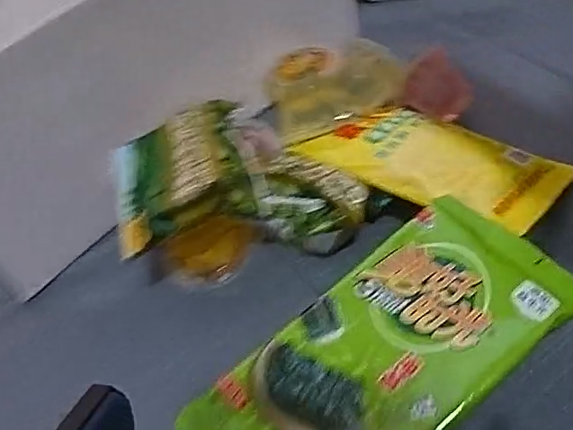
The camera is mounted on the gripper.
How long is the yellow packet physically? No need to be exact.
~0.11 metres.
